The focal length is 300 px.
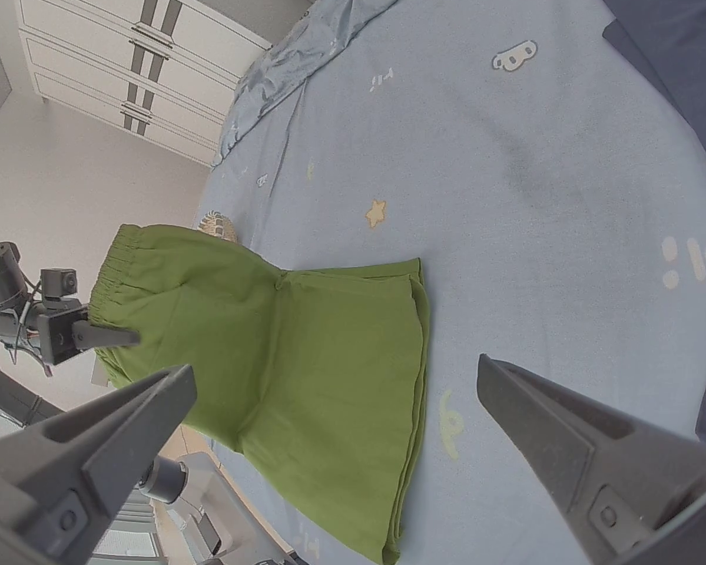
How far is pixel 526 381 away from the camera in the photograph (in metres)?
0.077

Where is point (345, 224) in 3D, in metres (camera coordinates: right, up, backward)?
(-0.010, 0.076, -0.400)

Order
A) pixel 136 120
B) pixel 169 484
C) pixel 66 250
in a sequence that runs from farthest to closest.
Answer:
pixel 66 250 → pixel 136 120 → pixel 169 484

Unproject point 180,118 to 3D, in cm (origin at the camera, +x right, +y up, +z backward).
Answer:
(-121.2, 110.6, -172.0)

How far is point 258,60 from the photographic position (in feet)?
3.644

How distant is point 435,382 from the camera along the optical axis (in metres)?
0.255

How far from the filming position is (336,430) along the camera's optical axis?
307 mm

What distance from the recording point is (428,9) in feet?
1.169

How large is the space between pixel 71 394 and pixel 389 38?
13.179ft

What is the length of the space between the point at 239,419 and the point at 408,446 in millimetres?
235

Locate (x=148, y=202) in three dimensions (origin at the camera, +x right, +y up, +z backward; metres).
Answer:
(-1.825, 0.647, -2.301)

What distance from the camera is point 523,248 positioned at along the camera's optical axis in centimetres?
22.0

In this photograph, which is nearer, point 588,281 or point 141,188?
point 588,281

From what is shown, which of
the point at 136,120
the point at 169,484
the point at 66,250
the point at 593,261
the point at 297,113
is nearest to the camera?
the point at 593,261

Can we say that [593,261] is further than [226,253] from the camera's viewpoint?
No

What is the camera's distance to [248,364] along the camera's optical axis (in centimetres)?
37.5

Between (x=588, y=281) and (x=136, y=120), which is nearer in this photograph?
(x=588, y=281)

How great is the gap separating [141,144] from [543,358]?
9.943ft

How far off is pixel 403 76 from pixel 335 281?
0.307 meters

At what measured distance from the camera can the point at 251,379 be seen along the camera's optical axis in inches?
14.99

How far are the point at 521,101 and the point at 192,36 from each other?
1585 millimetres

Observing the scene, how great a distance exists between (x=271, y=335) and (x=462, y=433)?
0.262 m

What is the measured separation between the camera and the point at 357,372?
0.313 meters
